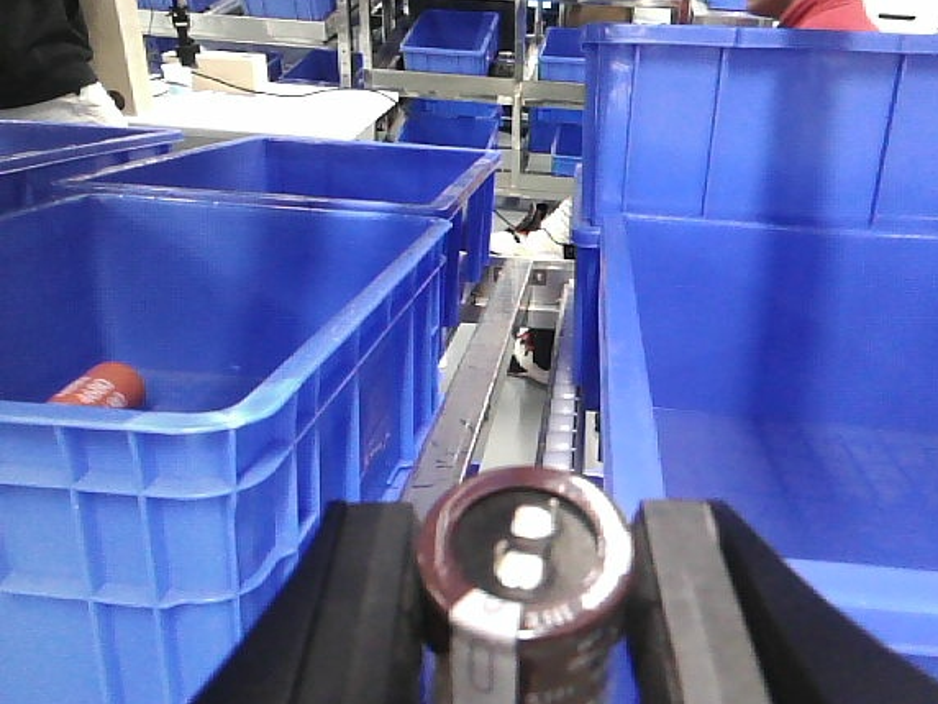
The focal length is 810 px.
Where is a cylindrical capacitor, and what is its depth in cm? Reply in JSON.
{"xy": [522, 581], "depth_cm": 9.5}
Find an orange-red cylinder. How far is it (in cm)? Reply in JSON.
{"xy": [99, 388], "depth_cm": 61.2}
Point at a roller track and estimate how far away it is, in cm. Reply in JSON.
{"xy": [563, 402], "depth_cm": 68.0}
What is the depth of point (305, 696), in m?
0.076
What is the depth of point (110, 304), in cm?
70.7
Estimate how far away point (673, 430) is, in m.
0.657
